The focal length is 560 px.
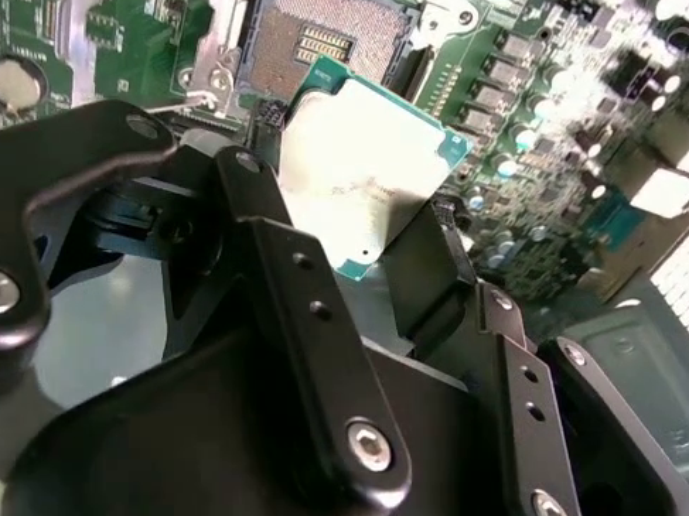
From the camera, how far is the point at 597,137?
9.85 inches

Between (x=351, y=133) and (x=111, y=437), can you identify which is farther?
(x=351, y=133)

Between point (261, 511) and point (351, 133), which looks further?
point (351, 133)

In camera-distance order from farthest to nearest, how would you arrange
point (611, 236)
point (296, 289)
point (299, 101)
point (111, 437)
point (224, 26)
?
point (611, 236), point (224, 26), point (299, 101), point (296, 289), point (111, 437)

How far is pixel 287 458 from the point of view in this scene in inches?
2.66

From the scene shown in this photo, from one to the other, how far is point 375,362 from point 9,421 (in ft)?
0.175

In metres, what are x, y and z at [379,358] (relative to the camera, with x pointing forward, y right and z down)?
(0.094, 0.006, 0.017)

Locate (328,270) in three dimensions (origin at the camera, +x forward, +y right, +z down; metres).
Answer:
(0.095, -0.003, 0.002)

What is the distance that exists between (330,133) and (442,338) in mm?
58

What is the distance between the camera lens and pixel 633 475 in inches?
4.10

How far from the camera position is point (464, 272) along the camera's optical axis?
14.0 centimetres

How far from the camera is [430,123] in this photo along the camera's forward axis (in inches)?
5.77

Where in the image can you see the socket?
(324,31)

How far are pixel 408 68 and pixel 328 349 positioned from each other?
17.5cm

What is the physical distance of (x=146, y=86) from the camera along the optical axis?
0.226m

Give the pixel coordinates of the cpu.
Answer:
(360, 180)

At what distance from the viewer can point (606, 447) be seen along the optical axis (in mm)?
111

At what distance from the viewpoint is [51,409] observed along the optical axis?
0.216 feet

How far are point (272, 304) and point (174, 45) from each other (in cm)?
17.2
